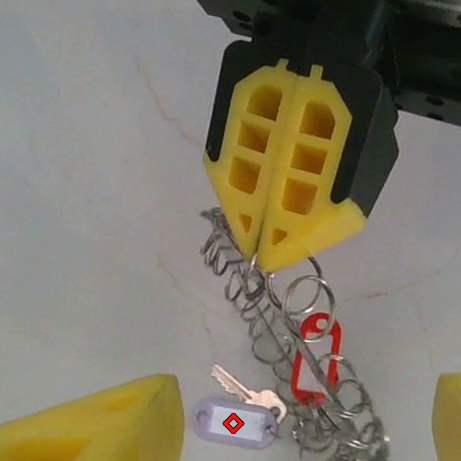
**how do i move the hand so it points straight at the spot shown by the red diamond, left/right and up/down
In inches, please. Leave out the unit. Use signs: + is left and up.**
(1.6, -6.4)

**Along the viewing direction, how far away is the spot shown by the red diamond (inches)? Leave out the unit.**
11.4

